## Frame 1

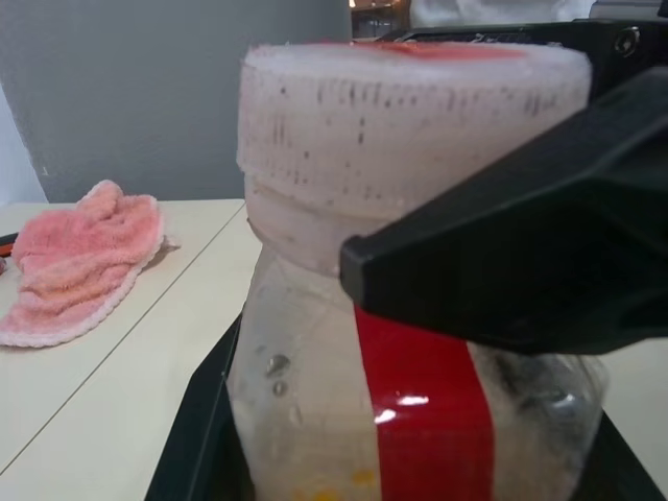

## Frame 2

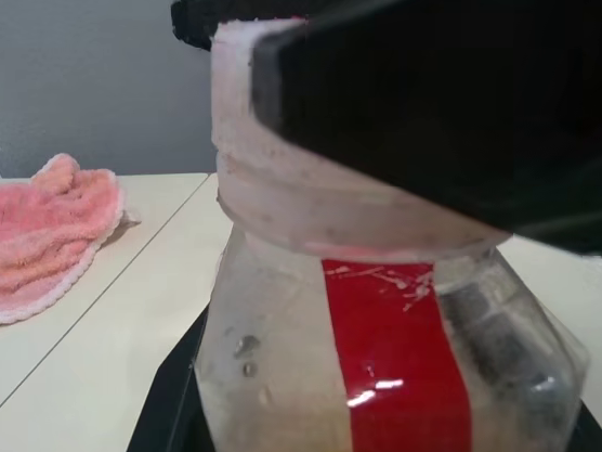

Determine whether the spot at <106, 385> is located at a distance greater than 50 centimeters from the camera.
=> no
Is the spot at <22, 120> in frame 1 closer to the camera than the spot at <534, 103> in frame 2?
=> no
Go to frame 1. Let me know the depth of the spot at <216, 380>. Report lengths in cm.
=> around 6.5 centimeters
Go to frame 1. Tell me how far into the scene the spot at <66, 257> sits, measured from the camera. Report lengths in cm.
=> around 37.9 centimeters
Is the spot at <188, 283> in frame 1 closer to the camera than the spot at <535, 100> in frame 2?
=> no
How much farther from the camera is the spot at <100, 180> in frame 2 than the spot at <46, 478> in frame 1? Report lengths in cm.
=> 35.1 centimeters
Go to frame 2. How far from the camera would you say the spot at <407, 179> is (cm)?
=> around 4.9 centimeters
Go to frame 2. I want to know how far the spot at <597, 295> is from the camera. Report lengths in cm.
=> around 28.0 centimeters
